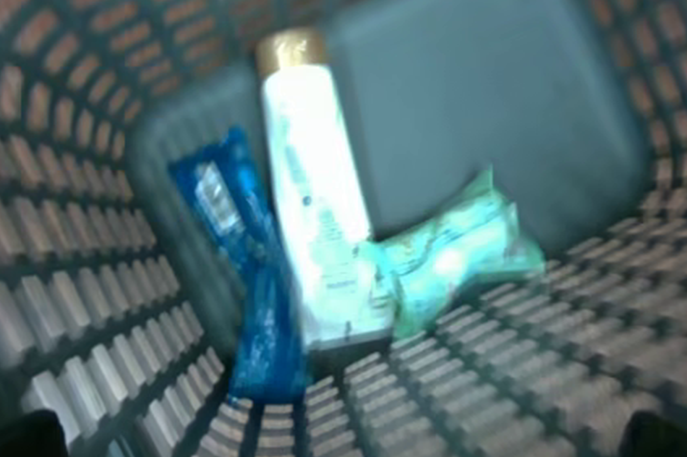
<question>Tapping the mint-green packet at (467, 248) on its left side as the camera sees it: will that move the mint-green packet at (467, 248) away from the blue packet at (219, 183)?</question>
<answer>Yes</answer>
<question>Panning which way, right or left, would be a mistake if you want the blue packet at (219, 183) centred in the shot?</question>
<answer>Right</answer>
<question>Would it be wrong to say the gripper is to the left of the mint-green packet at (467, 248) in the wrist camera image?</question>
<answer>No</answer>
